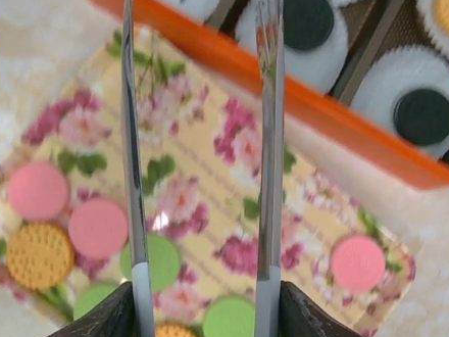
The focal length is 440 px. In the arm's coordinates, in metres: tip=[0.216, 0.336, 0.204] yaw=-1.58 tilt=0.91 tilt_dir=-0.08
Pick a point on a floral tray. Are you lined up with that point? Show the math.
Floral tray: at (198, 125)
Spot straight below the gripper: (192, 266)
Gap right in the image ~ 0.004 m
Gap up in the image ~ 0.108 m
Image right, in the arm's axes = (cos(yaw), sin(yaw)) = (cos(-1.58), sin(-1.58)) = (-0.009, -1.000)
Image up, in the arm's axes = (-sin(yaw), cos(yaw)) = (1.000, -0.009)
Move = gap right * image right + gap up * image up = 0.004 * (-0.009, -1.000) + 0.108 * (1.000, -0.009) = (0.108, -0.005) m
New position = tip + move = (0.216, 0.336) + (0.108, -0.005) = (0.324, 0.331) m
Distance to move = sqrt(0.108**2 + (-0.005)**2) = 0.108 m
Lined up (within 0.02 m)? 0.108 >= 0.02, so no
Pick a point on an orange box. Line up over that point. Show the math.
Orange box: at (207, 45)
Spot straight below the gripper: (192, 266)
Gap right in the image ~ 0.008 m
Gap up in the image ~ 0.151 m
Image right, in the arm's axes = (cos(yaw), sin(yaw)) = (cos(-1.58), sin(-1.58)) = (-0.009, -1.000)
Image up, in the arm's axes = (-sin(yaw), cos(yaw)) = (1.000, -0.009)
Move = gap right * image right + gap up * image up = 0.008 * (-0.009, -1.000) + 0.151 * (1.000, -0.009) = (0.151, -0.009) m
New position = tip + move = (0.216, 0.336) + (0.151, -0.009) = (0.367, 0.327) m
Distance to move = sqrt(0.151**2 + (-0.009)**2) = 0.151 m
Lined up to begin with (within 0.02 m)? 0.151 >= 0.02, so no
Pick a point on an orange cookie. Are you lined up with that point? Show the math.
Orange cookie: at (39, 256)
Spot straight below the gripper: (192, 266)
Gap right in the image ~ -0.111 m
Gap up in the image ~ 0.007 m
Image right, in the arm's axes = (cos(yaw), sin(yaw)) = (cos(-1.58), sin(-1.58)) = (-0.009, -1.000)
Image up, in the arm's axes = (-sin(yaw), cos(yaw)) = (1.000, -0.009)
Move = gap right * image right + gap up * image up = -0.111 * (-0.009, -1.000) + 0.007 * (1.000, -0.009) = (0.008, 0.111) m
New position = tip + move = (0.216, 0.336) + (0.008, 0.111) = (0.224, 0.447) m
Distance to move = sqrt(0.008**2 + 0.111**2) = 0.111 m
Lined up (within 0.02 m)? 0.111 >= 0.02, so no
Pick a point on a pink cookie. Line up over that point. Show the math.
Pink cookie: at (39, 183)
Spot straight below the gripper: (192, 266)
Gap right in the image ~ -0.113 m
Gap up in the image ~ 0.061 m
Image right, in the arm's axes = (cos(yaw), sin(yaw)) = (cos(-1.58), sin(-1.58)) = (-0.009, -1.000)
Image up, in the arm's axes = (-sin(yaw), cos(yaw)) = (1.000, -0.009)
Move = gap right * image right + gap up * image up = -0.113 * (-0.009, -1.000) + 0.061 * (1.000, -0.009) = (0.062, 0.112) m
New position = tip + move = (0.216, 0.336) + (0.062, 0.112) = (0.278, 0.448) m
Distance to move = sqrt(0.062**2 + 0.112**2) = 0.128 m
Lined up to begin with (within 0.02 m)? 0.128 >= 0.02, so no
